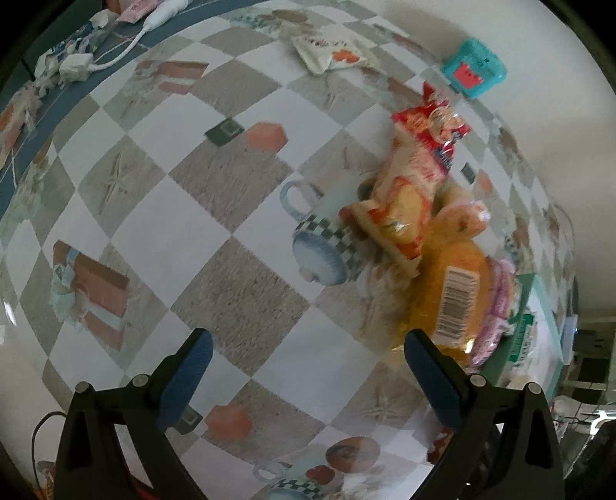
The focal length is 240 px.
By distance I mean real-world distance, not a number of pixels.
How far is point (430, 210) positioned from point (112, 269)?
215mm

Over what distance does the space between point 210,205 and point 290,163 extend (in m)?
0.062

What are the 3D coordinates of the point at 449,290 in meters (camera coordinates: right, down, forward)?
(0.088, 0.016, 0.127)

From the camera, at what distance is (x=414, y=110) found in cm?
15.9

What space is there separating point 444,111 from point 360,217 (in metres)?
0.134

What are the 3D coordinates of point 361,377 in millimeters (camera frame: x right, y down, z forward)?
(38, 79, 149)

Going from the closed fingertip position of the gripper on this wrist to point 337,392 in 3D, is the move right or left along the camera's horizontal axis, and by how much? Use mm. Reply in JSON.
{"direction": "right", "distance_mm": 21}

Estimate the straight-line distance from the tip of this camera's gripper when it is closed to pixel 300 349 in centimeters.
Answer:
2.2

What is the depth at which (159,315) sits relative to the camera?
124mm

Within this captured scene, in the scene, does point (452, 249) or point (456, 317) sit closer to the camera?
point (456, 317)

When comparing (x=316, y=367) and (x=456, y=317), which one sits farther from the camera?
(x=316, y=367)

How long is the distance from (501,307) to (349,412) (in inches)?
5.40

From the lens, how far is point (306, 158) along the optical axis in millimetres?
157

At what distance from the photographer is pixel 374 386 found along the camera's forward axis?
150 mm

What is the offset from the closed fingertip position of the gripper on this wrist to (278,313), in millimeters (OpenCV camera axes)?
(-17, -5, 11)

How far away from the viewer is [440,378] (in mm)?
71

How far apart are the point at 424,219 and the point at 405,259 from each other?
29 mm

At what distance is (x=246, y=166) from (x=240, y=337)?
11.1 cm

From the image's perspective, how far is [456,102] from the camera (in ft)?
0.721

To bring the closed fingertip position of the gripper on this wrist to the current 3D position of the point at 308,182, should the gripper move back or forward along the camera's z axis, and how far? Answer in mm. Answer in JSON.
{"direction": "forward", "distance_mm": 24}

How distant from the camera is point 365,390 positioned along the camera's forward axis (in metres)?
0.149

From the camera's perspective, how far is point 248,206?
0.473 feet

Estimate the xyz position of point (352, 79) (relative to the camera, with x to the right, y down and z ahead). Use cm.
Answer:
(4.5, -18.3, 17.8)

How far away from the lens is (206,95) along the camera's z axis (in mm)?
144
